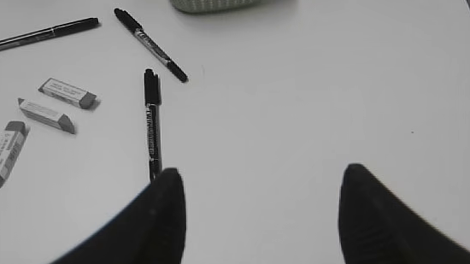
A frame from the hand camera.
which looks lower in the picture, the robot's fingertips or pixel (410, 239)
Pixel (410, 239).
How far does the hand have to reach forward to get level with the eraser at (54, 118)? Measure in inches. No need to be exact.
10 inches.
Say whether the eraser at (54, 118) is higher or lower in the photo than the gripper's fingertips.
Higher.
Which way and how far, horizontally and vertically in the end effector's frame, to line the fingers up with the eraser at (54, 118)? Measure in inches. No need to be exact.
Left: 8 inches, then down: 4 inches.
